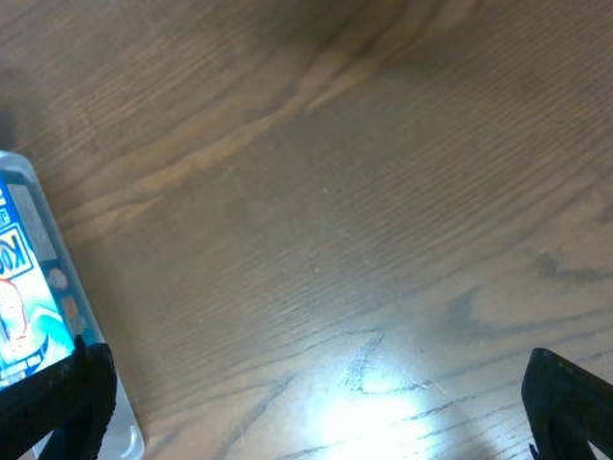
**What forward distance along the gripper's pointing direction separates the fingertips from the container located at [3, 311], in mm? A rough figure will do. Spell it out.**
Two hundred seven millimetres

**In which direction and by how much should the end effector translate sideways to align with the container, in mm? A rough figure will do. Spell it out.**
Two hundred sixty-three millimetres left

